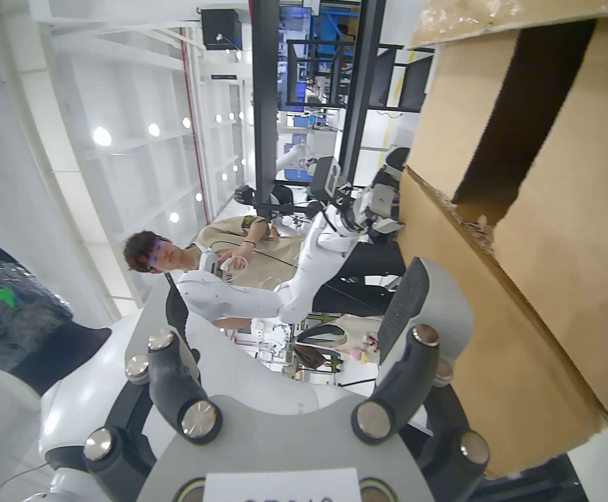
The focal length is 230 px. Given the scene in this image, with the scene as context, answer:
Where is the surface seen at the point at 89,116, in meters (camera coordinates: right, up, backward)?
(-2.750, 1.708, -2.718)

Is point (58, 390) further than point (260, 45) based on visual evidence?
No

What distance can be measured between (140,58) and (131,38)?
0.281m

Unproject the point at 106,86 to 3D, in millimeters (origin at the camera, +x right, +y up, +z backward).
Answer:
(-2653, 2198, -2840)

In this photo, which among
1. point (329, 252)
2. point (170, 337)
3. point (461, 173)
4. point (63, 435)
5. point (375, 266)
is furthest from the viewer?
point (375, 266)

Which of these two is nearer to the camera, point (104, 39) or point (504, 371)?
point (504, 371)

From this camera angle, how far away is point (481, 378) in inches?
6.35

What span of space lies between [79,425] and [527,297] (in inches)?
20.74

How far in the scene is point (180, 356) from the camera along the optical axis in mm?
75

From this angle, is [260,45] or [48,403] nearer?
[48,403]

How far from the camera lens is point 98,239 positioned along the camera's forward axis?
9.653ft

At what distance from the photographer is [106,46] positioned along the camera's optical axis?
267.8 cm

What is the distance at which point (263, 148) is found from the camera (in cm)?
88.6

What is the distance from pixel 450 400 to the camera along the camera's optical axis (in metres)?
0.075

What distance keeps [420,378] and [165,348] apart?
79mm

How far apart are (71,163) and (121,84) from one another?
1499 mm

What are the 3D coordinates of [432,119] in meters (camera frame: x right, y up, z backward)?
(0.142, 0.143, -0.251)

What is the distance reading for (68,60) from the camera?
229.1 cm

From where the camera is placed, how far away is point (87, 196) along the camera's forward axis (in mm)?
2657

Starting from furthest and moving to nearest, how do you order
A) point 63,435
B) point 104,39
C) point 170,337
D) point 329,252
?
point 104,39 → point 329,252 → point 63,435 → point 170,337

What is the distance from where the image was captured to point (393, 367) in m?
0.073

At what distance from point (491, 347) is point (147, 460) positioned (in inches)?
7.48

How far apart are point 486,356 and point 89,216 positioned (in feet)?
12.785
